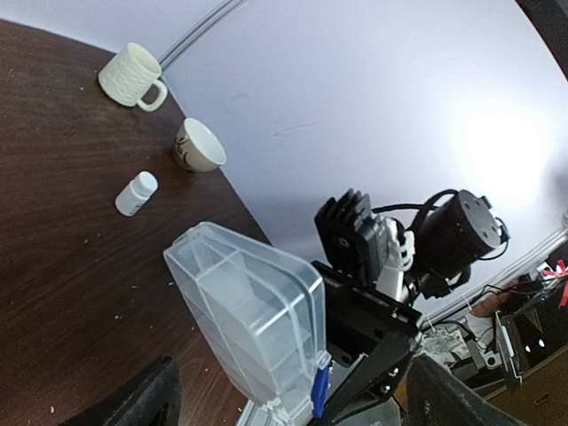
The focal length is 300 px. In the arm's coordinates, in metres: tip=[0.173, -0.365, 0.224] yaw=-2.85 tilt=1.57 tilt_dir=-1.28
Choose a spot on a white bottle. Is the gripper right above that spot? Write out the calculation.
White bottle: at (140, 188)
Spot straight below the gripper: (277, 384)
Offset right in the image ~ -0.106 m
Offset up in the image ~ 0.253 m
Image right, in the arm's axes = (cos(yaw), sin(yaw)) = (cos(-2.85), sin(-2.85)) = (-0.958, -0.287)
Image up, in the arm's axes = (-sin(yaw), cos(yaw)) = (0.287, -0.958)
Move = offset right * image right + offset up * image up = -0.106 * (-0.958, -0.287) + 0.253 * (0.287, -0.958) = (0.174, -0.212) m
Goal = tip + move = (0.173, -0.365) + (0.174, -0.212) = (0.347, -0.577) m
Length of the move = sqrt(0.174**2 + (-0.212)**2) = 0.274 m
Lined up (within 0.02 m)? 0.274 >= 0.02, so no
